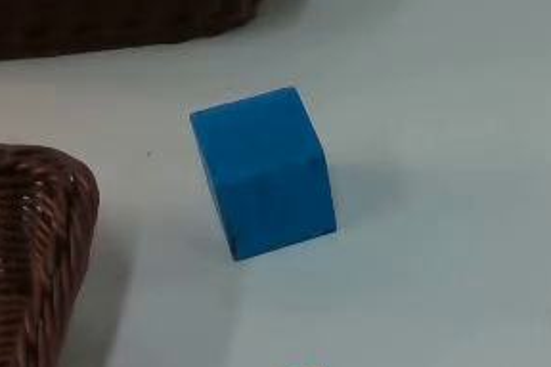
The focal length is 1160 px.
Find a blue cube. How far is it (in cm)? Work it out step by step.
Position in the image: (264, 159)
Edge pixels: (247, 100), (287, 243)
Apparent size = sqrt((287 - 247)^2 + (243 - 100)^2) = 148 px
Actual size: about 6.5 cm
Depth = focal length * actual size / apparent size = 1160 * 6.5 / 148 = 50.9 cm
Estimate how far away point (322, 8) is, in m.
0.633
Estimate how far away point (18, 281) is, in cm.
49.7
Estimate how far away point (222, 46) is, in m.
0.615
